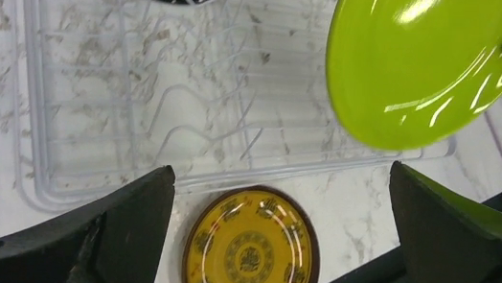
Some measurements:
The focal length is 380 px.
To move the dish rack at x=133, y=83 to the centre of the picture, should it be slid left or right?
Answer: Right
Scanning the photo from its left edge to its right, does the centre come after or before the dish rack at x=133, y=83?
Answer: After
